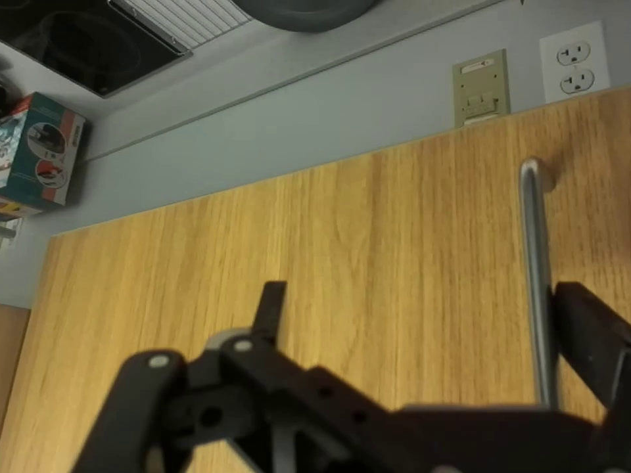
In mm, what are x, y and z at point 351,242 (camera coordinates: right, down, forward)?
(18, 3, 240)

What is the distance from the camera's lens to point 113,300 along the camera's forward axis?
34.5 cm

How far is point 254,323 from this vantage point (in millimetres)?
128

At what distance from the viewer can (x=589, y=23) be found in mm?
572

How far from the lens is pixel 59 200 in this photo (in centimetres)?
111.9

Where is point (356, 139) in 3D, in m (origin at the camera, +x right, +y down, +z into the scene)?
(0.063, -0.149, 0.740)

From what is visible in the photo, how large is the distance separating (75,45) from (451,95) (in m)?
0.760

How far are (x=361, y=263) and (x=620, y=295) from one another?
107 mm

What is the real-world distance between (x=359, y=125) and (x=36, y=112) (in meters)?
0.795

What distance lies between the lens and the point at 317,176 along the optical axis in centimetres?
26.6

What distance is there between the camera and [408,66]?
0.720m

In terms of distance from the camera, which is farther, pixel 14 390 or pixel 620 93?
pixel 14 390

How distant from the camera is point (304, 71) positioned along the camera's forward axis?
33.21 inches

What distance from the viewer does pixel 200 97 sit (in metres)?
0.996

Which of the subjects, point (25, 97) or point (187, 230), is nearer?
point (187, 230)

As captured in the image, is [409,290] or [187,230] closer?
[409,290]

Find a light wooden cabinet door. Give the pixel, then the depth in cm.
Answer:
[358,230], 24.0 cm

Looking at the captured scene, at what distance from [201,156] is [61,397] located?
65.9 cm
